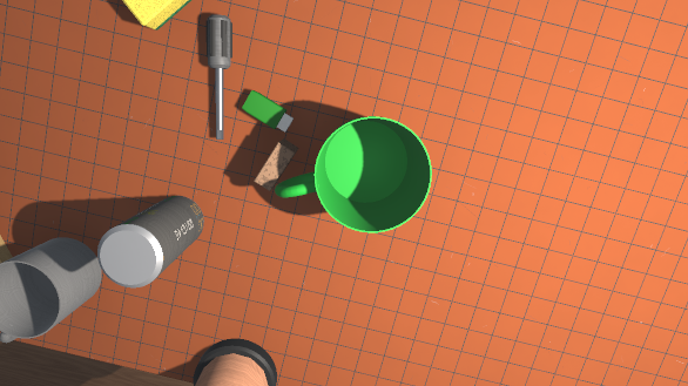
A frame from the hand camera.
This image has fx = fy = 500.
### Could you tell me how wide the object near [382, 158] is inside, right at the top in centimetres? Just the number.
9

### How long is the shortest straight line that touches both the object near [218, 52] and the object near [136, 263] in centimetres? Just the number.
7

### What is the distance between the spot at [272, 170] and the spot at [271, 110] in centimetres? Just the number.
7

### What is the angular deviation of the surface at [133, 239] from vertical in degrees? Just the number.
90

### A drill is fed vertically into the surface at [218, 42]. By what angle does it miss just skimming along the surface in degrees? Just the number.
80

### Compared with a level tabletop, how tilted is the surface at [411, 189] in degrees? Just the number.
87

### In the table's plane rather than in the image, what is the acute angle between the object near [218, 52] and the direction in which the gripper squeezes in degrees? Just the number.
89

